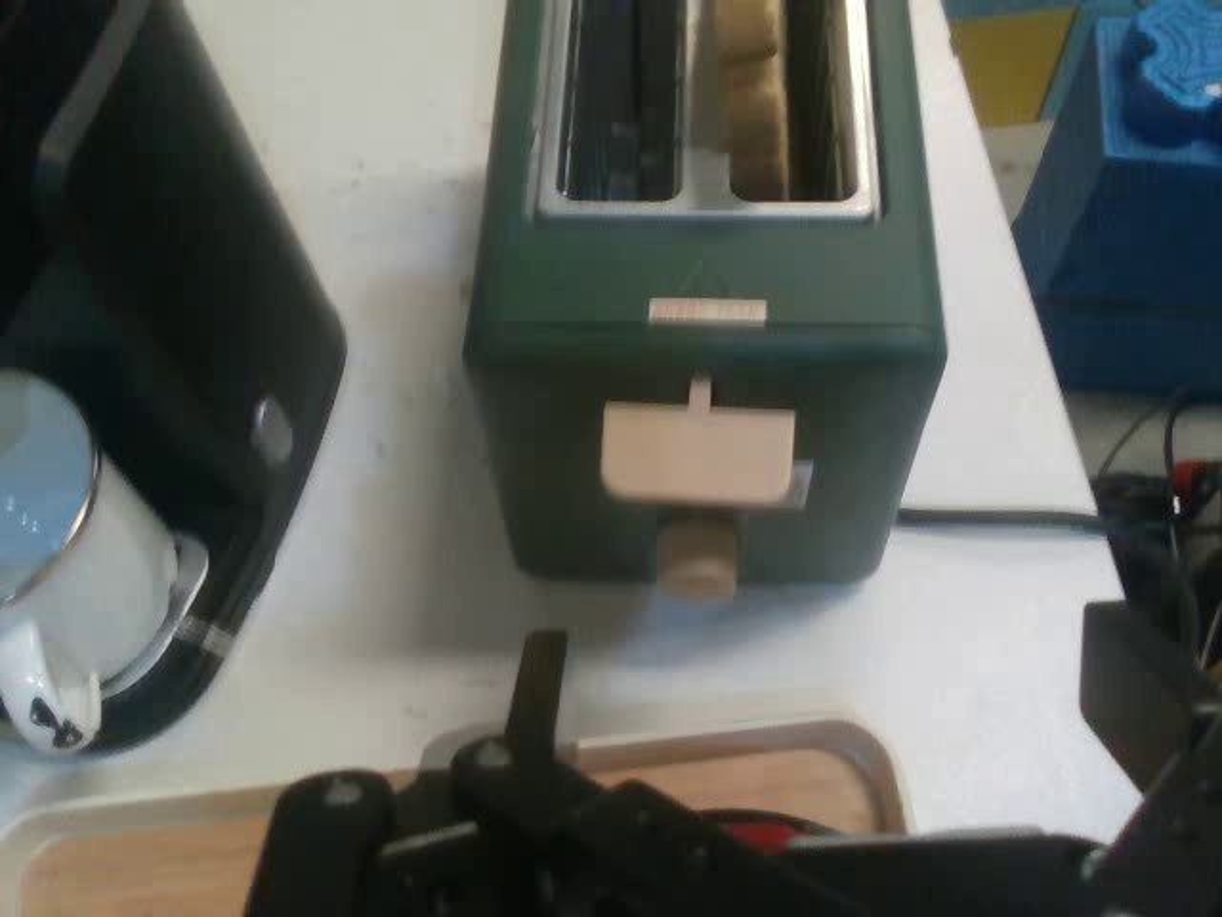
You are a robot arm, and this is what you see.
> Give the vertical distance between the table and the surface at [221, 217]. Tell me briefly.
It's 11.6cm up.
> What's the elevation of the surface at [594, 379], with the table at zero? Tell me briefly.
It's 14.2cm up.
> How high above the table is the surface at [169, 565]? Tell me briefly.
It's 3.4cm up.
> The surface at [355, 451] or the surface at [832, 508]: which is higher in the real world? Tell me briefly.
The surface at [832, 508] is higher.
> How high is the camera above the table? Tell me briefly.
It's 39.9cm up.
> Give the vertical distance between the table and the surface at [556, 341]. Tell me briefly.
Its height is 15.3cm.
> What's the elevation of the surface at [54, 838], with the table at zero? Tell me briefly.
It's 0.0cm up.
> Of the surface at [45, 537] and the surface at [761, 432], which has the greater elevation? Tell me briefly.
The surface at [761, 432] is higher.
